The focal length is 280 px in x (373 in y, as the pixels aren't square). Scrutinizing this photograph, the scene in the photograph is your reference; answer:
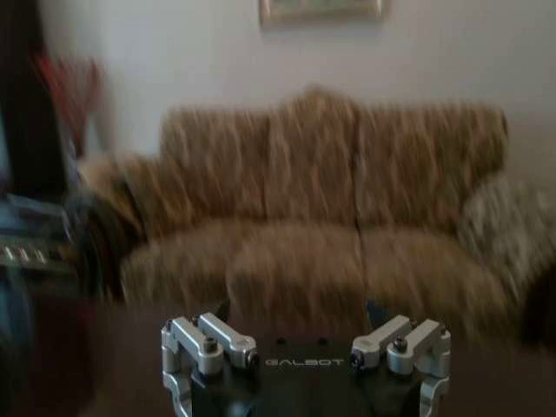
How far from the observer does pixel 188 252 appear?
130.6 cm

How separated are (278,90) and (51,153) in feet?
6.443

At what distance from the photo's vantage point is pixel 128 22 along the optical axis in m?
2.120

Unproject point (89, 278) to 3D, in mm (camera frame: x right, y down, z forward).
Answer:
(-1036, 273, 1517)

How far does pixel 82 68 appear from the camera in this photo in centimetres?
220.0

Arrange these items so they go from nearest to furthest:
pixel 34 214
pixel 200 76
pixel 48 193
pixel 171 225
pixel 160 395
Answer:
pixel 160 395 → pixel 171 225 → pixel 34 214 → pixel 200 76 → pixel 48 193

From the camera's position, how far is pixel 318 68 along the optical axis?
6.203 feet

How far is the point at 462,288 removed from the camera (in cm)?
102.5

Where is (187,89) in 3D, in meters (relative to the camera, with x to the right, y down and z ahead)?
(-0.700, -0.682, 2.107)

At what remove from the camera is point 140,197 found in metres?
1.446

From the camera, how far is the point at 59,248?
4.958 feet

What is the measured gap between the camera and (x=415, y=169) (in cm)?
153.3

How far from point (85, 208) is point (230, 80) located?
1.136m

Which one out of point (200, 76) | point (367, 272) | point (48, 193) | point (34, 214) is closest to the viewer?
point (367, 272)

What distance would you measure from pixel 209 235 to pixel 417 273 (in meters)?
0.989

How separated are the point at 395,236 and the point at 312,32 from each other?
113.5 centimetres

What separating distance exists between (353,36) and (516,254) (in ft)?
4.293

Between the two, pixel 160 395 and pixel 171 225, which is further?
pixel 171 225

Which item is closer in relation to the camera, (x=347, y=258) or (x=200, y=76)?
(x=347, y=258)

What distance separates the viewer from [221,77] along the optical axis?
6.686ft

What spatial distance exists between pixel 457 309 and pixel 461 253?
1.145 ft

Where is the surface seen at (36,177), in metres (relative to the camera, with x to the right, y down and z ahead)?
(-1.954, -0.202, 2.243)

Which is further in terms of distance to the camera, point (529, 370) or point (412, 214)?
point (412, 214)
